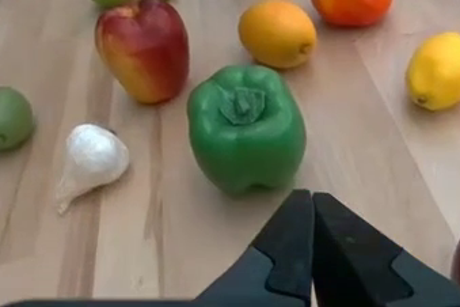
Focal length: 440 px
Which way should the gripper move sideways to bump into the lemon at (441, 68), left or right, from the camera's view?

right

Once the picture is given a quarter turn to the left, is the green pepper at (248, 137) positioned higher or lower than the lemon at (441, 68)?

lower

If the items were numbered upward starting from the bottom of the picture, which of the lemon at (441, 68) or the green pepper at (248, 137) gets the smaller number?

the green pepper

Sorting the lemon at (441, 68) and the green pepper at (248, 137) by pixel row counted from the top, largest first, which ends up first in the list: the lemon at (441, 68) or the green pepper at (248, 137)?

the green pepper

